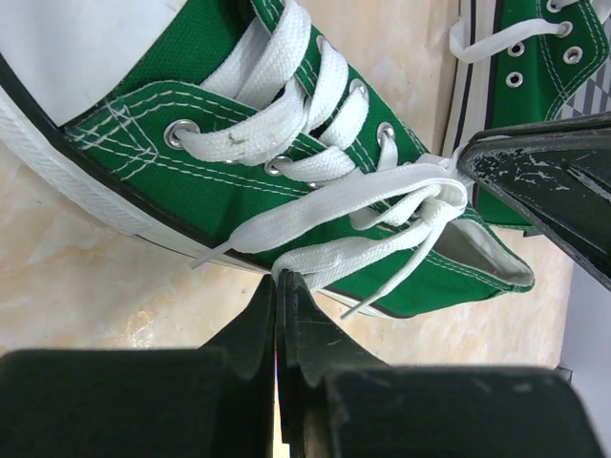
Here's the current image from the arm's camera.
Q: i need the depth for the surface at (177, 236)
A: In camera coordinates, the surface at (177, 236) has a depth of 13 centimetres.
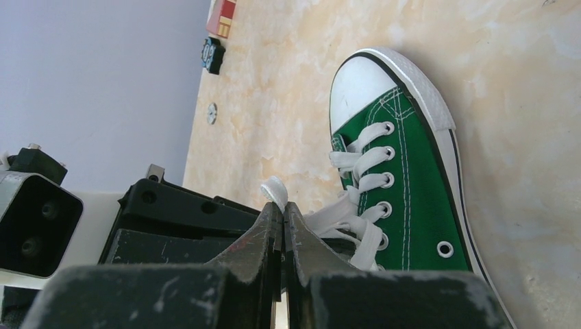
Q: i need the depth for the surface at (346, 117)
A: In camera coordinates, the surface at (346, 117) has a depth of 21 centimetres.
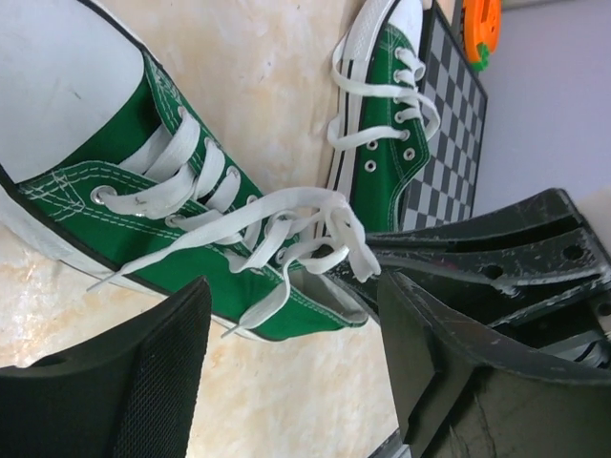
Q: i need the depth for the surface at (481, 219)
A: In camera coordinates, the surface at (481, 219) has a depth of 21 centimetres.
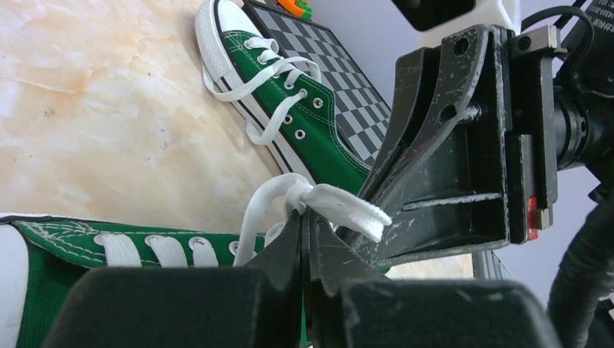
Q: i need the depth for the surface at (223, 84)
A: In camera coordinates, the surface at (223, 84) has a depth of 30 centimetres.
